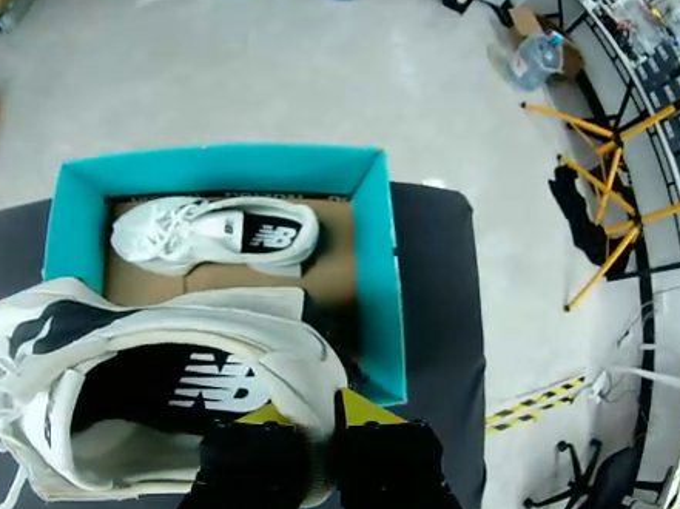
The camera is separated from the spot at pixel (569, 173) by 169.7 centimetres.
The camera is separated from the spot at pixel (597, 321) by 158.4 centimetres.
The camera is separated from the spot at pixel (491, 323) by 139.2 centimetres.
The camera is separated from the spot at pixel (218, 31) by 141.1 centimetres.
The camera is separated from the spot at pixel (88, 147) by 114.4 centimetres.
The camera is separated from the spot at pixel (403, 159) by 144.9 centimetres.
